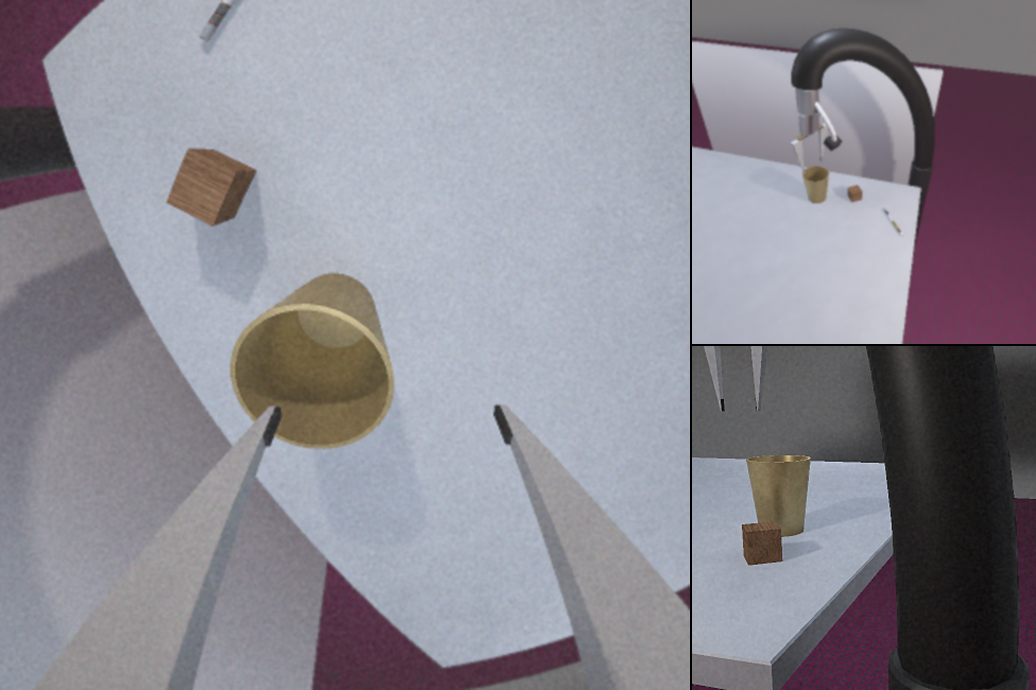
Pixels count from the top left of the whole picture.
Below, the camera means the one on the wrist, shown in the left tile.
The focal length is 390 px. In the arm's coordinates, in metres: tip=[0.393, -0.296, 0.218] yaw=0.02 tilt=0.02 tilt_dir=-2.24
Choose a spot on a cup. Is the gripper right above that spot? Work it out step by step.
Cup: at (316, 364)
Going straight down, the gripper lands at: (389, 274)
Error right in the picture ≈ -0.053 m
Error up in the picture ≈ -0.059 m
Picture right, in the arm's axes = (cos(yaw), sin(yaw)) = (cos(0.02), sin(0.02)) = (1.000, 0.020)
Picture up, in the arm's axes = (-sin(yaw), cos(yaw)) = (-0.020, 1.000)
Move = error right * picture right + error up * picture up = -0.053 * (1.000, 0.020) + (-0.059) * (-0.020, 1.000) = (-0.052, -0.060) m
Target = tip + move = (0.393, -0.296) + (-0.052, -0.060) = (0.341, -0.356) m
Distance to move = sqrt((-0.052)^2 + (-0.060)^2) = 0.079 m
Lined up (within 0.02 m)? 0.079 >= 0.02, so no
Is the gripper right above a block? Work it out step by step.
Block: at (209, 185)
Going straight down, the gripper lands at: (389, 274)
Error right in the picture ≈ -0.115 m
Error up in the picture ≈ 0.075 m
Picture right, in the arm's axes = (cos(yaw), sin(yaw)) = (cos(0.02), sin(0.02)) = (1.000, 0.020)
Picture up, in the arm's axes = (-sin(yaw), cos(yaw)) = (-0.020, 1.000)
Move = error right * picture right + error up * picture up = -0.115 * (1.000, 0.020) + 0.075 * (-0.020, 1.000) = (-0.117, 0.073) m
Target = tip + move = (0.393, -0.296) + (-0.117, 0.073) = (0.276, -0.223) m
Distance to move = sqrt((-0.117)^2 + 0.073^2) = 0.138 m
Lined up (within 0.02 m)? 0.138 >= 0.02, so no
